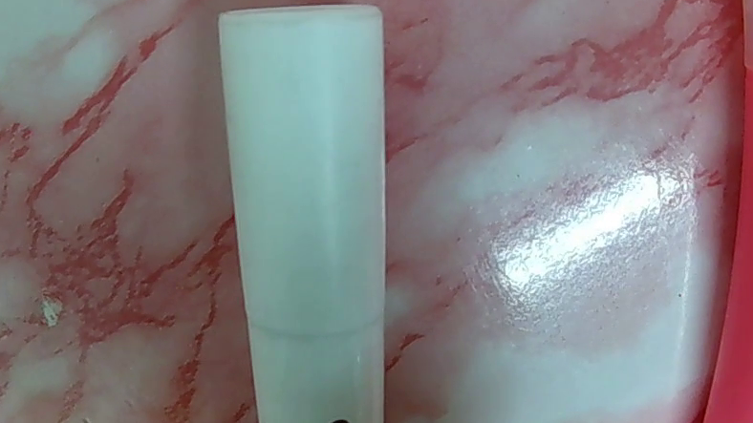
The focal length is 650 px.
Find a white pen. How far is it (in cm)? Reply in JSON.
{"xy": [299, 71], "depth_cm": 5.4}
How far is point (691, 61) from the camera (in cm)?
6.7
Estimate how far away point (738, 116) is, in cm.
6.9
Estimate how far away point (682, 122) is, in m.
0.069
